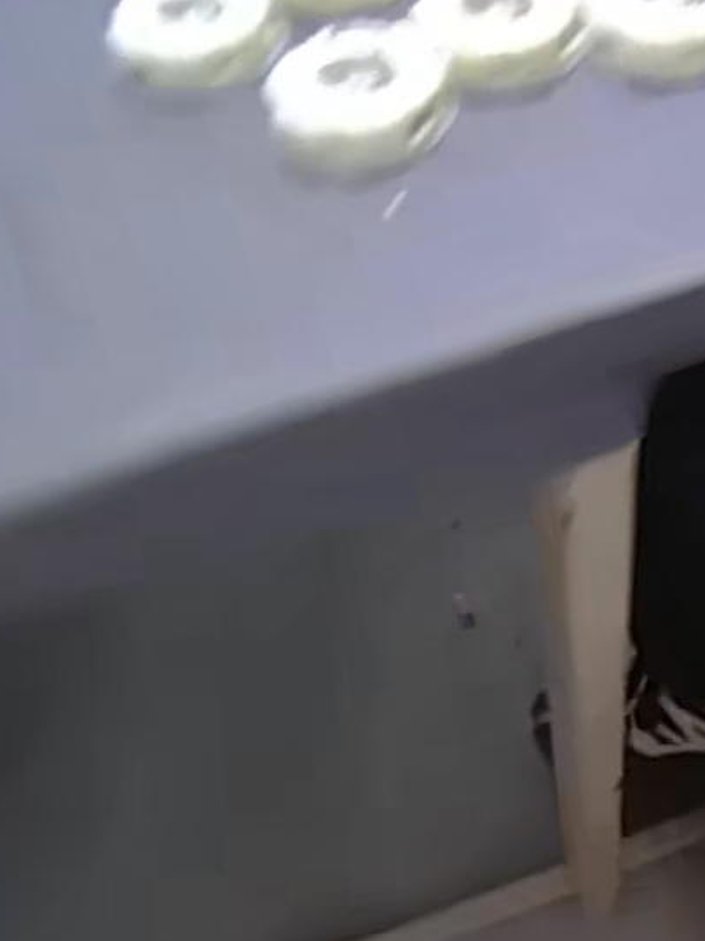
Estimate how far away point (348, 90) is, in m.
0.37
